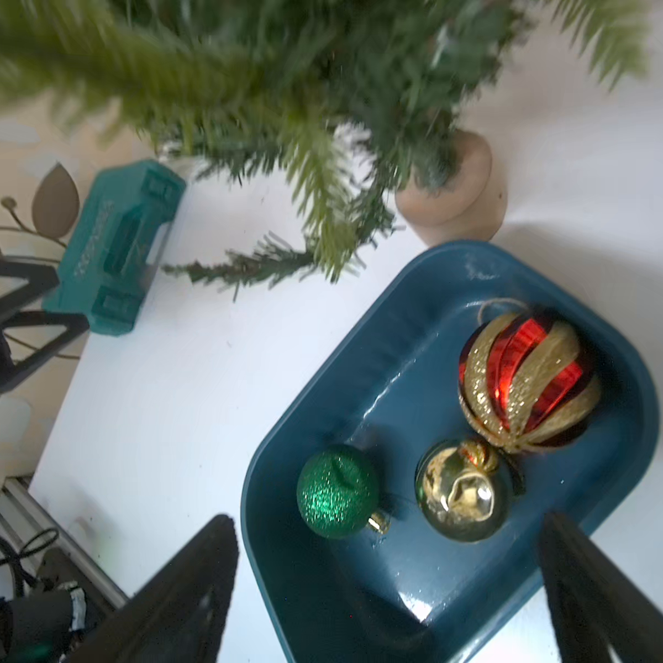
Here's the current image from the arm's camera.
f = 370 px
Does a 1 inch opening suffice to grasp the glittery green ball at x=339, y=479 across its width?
no
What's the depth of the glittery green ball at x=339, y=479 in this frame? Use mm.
254 millimetres, roughly.
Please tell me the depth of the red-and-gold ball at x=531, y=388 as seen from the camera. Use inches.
It's 7.3 inches away.
